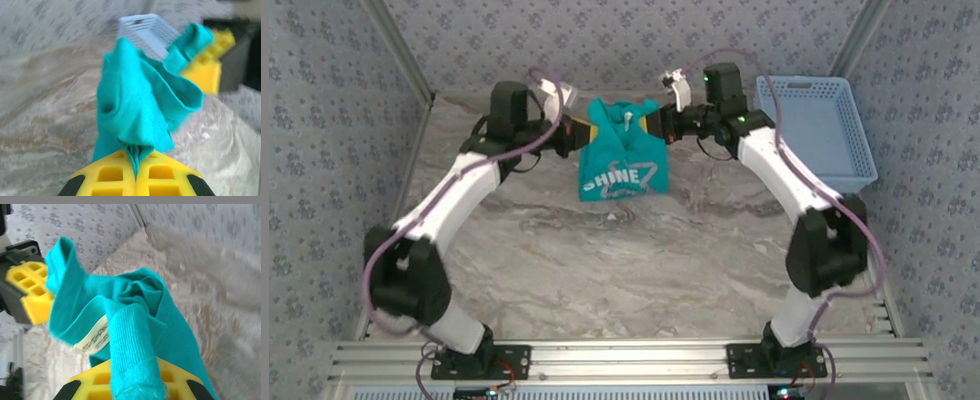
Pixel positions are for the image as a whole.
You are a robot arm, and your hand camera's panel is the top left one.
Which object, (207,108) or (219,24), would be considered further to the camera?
(207,108)

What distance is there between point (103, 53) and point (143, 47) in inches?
5.35

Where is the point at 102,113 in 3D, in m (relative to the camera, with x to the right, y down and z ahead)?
(-0.014, 0.007, 0.074)

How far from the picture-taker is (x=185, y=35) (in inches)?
5.59

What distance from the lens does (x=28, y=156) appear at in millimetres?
286

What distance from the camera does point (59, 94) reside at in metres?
0.385

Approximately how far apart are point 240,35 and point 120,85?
13.2cm

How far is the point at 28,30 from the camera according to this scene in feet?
1.305

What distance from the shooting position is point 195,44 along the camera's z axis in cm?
14.0

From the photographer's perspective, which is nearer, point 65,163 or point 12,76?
point 65,163

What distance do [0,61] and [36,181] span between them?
11.46 inches

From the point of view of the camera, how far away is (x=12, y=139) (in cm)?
29.1

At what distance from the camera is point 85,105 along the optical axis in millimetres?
396

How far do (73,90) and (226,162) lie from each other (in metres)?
0.480

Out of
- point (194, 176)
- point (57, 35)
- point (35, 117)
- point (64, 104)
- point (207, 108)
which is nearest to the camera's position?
point (194, 176)

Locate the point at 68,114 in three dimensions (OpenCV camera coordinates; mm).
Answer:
(-145, 38, 364)

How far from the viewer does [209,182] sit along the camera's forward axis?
0.406 m
